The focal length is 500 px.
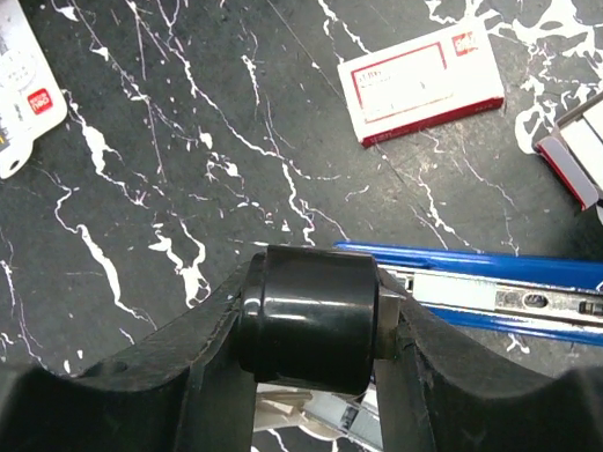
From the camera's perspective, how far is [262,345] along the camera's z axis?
0.111 metres

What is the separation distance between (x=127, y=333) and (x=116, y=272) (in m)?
0.035

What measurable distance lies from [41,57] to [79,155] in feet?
0.203

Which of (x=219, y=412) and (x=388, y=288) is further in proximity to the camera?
(x=388, y=288)

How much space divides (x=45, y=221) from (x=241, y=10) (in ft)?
0.539

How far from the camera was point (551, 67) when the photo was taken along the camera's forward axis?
0.732 ft

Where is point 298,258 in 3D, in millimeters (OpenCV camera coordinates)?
(-1, 8, 119)

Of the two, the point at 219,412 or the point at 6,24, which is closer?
the point at 219,412

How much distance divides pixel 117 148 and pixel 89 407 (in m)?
0.261

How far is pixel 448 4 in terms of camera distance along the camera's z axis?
0.235 meters

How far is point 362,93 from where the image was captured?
23.1 centimetres

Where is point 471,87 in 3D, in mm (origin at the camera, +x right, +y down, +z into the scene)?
(76, -62, 218)

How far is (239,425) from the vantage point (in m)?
0.106

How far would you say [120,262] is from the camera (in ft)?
0.929

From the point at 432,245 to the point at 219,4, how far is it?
6.65 inches

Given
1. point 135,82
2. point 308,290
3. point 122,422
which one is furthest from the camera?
point 135,82

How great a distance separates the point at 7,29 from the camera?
29.8 cm

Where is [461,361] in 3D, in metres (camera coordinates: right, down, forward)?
(0.025, 0.022, 0.079)

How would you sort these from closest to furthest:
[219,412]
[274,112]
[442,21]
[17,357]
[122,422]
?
[122,422] → [219,412] → [442,21] → [274,112] → [17,357]

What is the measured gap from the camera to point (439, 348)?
0.085 metres

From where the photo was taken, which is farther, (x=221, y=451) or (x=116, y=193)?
(x=116, y=193)

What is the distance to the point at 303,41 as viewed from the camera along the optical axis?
254 mm

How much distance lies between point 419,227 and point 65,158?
20.4 cm
